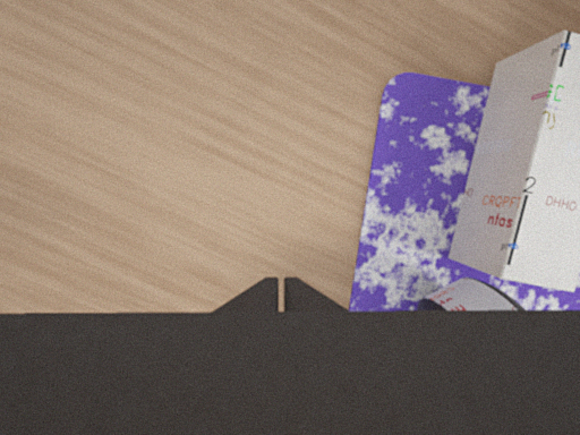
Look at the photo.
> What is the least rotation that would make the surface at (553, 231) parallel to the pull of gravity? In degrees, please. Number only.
90
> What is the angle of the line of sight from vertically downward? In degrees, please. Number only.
9
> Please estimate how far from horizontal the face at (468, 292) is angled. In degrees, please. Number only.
85
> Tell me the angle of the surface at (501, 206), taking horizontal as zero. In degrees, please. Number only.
90
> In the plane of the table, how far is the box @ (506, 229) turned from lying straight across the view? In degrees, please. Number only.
78
